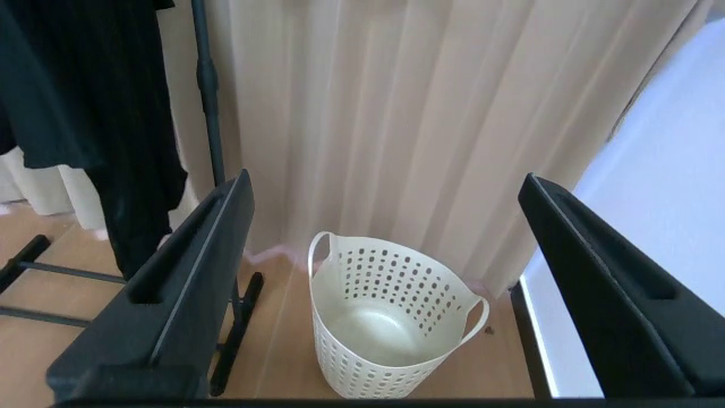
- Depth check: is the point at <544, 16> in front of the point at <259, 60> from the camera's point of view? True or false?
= true
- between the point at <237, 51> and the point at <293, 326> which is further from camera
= point at <293, 326>
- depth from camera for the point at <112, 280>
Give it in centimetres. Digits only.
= 114.9
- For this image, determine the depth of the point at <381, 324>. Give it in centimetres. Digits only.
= 118.9
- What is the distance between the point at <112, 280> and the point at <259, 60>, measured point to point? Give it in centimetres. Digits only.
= 84.8
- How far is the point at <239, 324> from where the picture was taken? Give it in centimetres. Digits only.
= 111.4
